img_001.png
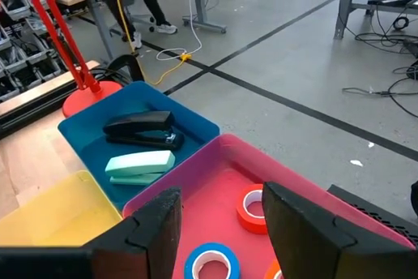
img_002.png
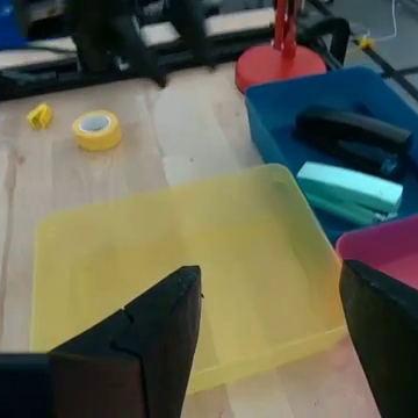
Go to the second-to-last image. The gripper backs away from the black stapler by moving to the right.
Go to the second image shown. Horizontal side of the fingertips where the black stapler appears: right
